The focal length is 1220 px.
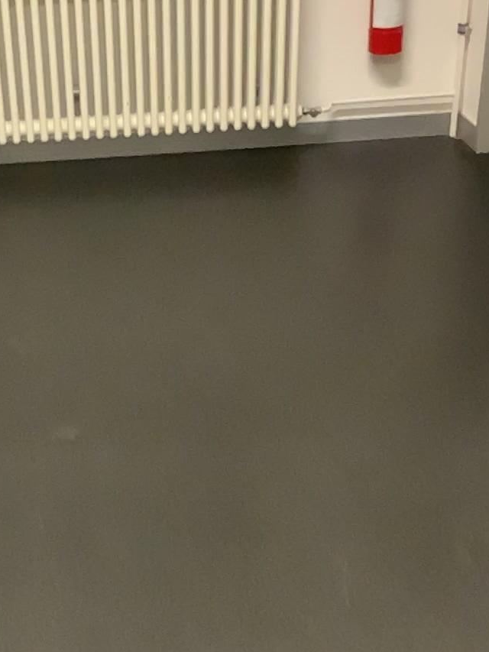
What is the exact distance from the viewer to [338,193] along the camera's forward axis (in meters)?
3.87

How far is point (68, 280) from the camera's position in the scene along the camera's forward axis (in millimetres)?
3296

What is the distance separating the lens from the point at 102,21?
3.91 m

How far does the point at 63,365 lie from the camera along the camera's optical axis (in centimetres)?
287

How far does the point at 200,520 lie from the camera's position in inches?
91.7

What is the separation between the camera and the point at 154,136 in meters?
4.16

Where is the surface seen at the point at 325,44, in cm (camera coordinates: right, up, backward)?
(27, 95, -418)

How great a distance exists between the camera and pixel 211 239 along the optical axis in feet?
11.6

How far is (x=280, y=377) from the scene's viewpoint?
283cm

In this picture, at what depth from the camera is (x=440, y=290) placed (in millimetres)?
3251
